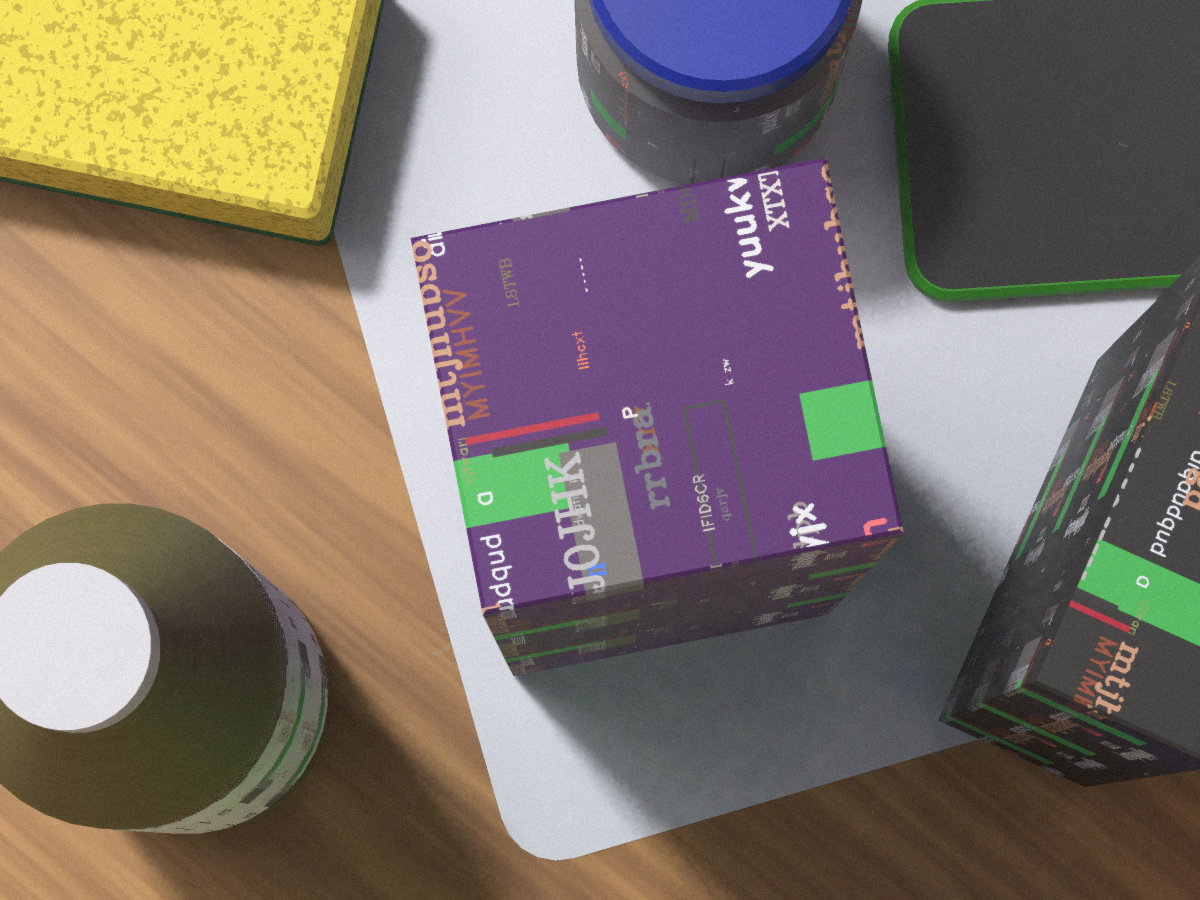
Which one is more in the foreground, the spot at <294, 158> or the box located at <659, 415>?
The box located at <659, 415>.
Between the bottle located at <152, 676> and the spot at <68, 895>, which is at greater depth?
The spot at <68, 895>.
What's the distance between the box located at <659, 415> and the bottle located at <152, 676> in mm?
About 104mm.
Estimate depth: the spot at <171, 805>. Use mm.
About 647mm.
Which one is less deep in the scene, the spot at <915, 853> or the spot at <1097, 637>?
The spot at <1097, 637>.
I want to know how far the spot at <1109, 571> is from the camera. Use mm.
About 618mm.
